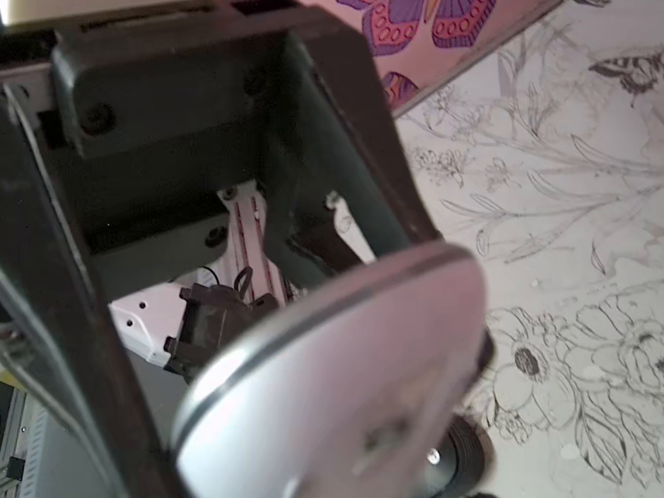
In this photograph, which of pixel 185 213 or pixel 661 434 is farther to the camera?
pixel 661 434

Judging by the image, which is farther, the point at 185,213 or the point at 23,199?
the point at 185,213

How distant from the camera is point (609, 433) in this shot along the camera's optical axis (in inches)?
14.68

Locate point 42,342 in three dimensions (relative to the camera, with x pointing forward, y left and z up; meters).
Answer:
(0.064, 0.043, -0.013)

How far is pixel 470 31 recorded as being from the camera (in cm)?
66.7

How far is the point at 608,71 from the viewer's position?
0.52 m

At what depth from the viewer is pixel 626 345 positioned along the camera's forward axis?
0.40 m

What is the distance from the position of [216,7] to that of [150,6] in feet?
0.05

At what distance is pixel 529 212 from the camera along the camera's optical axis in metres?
0.48

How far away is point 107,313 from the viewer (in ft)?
0.22

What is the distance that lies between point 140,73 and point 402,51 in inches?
24.13

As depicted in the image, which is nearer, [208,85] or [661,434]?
[208,85]

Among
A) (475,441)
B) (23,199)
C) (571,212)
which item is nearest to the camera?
(23,199)

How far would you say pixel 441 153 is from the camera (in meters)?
0.57

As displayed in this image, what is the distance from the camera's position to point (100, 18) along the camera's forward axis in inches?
3.83

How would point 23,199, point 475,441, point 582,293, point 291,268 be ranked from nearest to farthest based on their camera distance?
1. point 23,199
2. point 291,268
3. point 475,441
4. point 582,293

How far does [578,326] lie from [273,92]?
1.212 ft

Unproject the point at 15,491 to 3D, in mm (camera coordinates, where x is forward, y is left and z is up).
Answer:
(652, 491, -353)

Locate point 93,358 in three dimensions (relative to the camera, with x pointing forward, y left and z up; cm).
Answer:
(6.4, 3.5, -1.5)

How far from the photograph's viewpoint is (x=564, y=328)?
41.9cm

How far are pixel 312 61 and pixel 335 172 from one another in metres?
0.02

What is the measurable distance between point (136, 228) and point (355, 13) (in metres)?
0.55

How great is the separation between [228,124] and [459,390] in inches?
3.23
